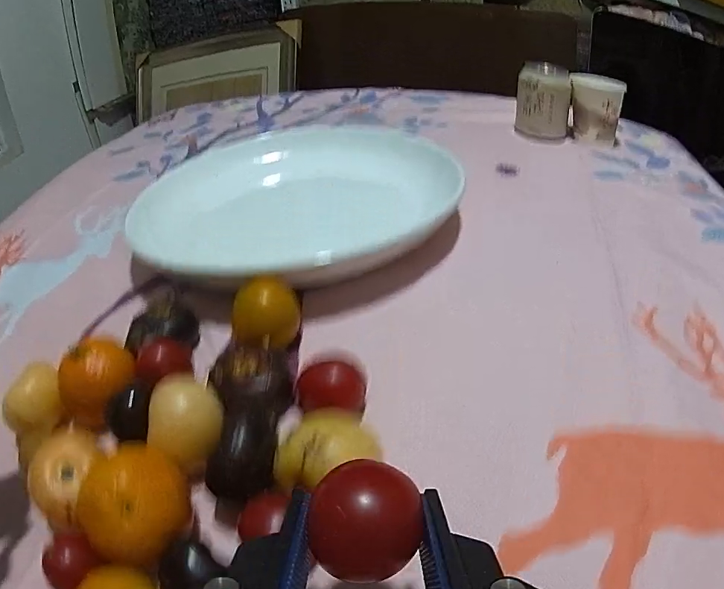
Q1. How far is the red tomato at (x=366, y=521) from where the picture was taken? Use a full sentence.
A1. The range from the camera to the red tomato at (x=366, y=521) is 9.5 centimetres.

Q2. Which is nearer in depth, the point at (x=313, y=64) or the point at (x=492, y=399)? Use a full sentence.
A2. Of the point at (x=313, y=64) and the point at (x=492, y=399), the lower depth value goes to the point at (x=492, y=399).

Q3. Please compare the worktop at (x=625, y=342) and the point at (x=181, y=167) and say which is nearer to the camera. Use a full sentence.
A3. Checking the worktop at (x=625, y=342) against the point at (x=181, y=167), the one with less depth is the worktop at (x=625, y=342).

